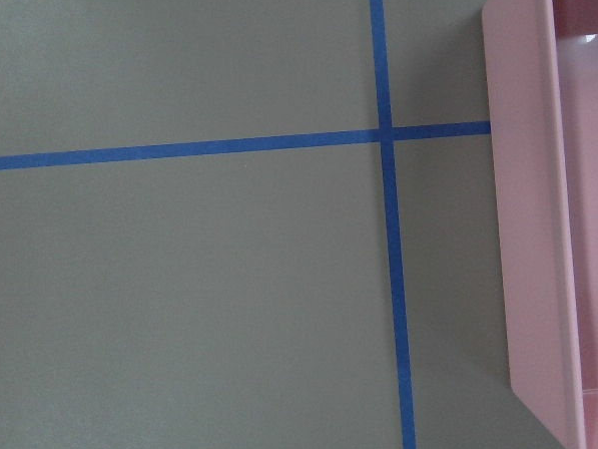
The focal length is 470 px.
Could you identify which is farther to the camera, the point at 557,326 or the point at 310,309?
the point at 310,309

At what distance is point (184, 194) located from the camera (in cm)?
35.9

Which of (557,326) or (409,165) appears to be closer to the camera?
(557,326)

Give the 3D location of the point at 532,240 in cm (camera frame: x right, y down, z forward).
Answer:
(15.1, 1.0, 30.3)

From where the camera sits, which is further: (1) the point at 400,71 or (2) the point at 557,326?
(1) the point at 400,71

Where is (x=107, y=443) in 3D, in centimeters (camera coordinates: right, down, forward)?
(-14.9, 17.0, 36.2)

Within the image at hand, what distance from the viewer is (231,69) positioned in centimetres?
35.7

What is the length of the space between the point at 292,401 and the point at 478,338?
152mm

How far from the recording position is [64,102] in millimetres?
356

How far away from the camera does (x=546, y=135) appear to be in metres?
0.273

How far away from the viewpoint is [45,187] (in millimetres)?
357

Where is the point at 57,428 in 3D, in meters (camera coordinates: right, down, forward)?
(-0.188, 0.159, 0.361)

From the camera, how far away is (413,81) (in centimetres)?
35.9

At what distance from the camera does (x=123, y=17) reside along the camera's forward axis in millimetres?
356

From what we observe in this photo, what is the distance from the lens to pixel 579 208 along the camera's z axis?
1.176 feet

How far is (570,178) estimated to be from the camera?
0.358 m

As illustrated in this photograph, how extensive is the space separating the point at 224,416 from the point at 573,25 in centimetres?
40.2

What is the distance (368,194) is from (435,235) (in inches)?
2.38

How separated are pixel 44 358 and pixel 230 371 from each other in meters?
0.145

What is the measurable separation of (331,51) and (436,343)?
239mm

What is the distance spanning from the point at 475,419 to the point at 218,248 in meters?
0.240
